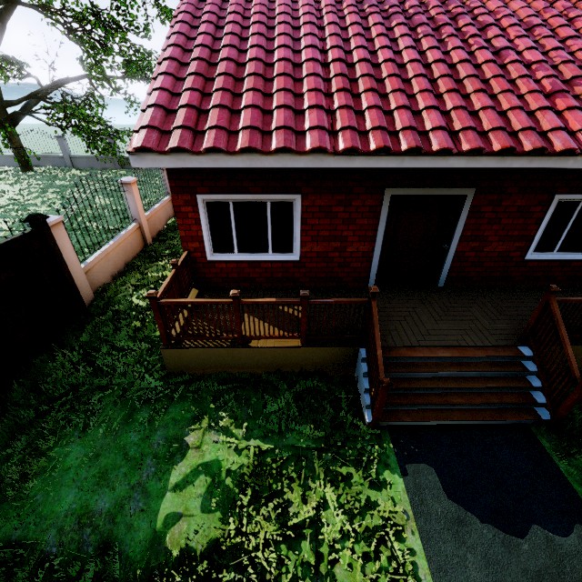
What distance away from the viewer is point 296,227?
5988 mm

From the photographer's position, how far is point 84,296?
6.88 m

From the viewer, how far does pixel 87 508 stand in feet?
12.1

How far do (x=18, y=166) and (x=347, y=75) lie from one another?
1081 inches

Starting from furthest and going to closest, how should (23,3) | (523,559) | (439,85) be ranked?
1. (23,3)
2. (439,85)
3. (523,559)

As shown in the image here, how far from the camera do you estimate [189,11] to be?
21.2 feet

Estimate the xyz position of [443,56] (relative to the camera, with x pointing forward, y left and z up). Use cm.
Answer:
(578, -303, 465)

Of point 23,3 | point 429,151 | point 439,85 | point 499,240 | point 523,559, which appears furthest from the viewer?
point 23,3

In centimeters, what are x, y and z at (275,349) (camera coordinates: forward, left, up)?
(513, 28, -103)

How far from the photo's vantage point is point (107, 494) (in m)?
3.83

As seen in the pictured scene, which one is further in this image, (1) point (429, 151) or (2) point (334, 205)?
(2) point (334, 205)

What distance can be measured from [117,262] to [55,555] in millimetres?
6816

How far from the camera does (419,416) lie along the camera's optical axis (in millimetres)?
4691

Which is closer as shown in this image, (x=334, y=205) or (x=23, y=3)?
(x=334, y=205)

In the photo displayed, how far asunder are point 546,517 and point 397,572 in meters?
2.09

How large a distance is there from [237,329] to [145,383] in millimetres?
2001

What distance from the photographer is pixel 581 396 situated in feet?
13.8

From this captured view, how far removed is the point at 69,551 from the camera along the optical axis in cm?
339

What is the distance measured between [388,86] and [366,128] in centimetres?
126

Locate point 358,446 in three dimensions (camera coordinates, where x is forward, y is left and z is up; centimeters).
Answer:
(440, -102, -234)

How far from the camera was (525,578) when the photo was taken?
10.6 ft

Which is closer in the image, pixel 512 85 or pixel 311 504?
pixel 311 504

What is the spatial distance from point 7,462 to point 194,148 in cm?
538
